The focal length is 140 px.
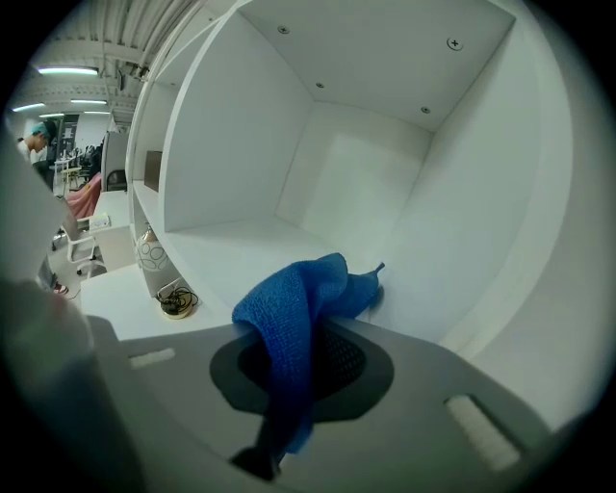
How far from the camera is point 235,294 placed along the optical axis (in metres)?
0.117

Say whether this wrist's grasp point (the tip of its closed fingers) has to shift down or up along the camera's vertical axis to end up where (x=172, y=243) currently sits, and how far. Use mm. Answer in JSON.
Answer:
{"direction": "up", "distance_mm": 54}

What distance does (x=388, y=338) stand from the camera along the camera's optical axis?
2.48 inches

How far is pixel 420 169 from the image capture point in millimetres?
202

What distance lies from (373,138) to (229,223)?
30.6 cm

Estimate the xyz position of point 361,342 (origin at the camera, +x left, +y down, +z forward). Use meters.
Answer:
(-0.028, 0.051, 0.063)

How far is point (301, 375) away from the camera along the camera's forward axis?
0.211 feet

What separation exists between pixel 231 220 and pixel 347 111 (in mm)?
313

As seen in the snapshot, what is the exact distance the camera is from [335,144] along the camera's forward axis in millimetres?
256

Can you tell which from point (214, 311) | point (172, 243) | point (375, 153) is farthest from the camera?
point (375, 153)

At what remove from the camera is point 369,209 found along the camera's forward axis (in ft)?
0.853

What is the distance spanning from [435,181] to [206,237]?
295 millimetres

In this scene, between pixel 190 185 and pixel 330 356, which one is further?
pixel 190 185

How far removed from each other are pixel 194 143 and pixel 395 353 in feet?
0.824

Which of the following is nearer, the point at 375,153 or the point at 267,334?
the point at 267,334

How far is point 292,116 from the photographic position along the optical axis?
22.4 cm

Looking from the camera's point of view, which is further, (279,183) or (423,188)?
(279,183)

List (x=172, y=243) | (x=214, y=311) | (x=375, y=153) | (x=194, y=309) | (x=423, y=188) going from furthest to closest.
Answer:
(x=194, y=309)
(x=375, y=153)
(x=423, y=188)
(x=172, y=243)
(x=214, y=311)

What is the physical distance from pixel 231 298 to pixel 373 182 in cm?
28.1

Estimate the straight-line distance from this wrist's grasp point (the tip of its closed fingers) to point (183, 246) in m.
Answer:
0.148

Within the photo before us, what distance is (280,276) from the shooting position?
0.309 ft

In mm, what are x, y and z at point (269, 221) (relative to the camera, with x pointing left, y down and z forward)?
(79, -47, 305)

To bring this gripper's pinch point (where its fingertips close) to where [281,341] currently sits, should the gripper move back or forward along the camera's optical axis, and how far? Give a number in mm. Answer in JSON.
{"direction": "back", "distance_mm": 38}

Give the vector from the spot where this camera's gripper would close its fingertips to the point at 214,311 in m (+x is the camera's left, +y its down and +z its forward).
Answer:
(0.075, 0.007, 0.003)

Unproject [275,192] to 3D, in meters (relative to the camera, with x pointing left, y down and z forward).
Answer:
(0.070, -0.116, 0.312)

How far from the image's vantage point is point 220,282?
0.394 feet

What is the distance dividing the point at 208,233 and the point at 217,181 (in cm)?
7.6
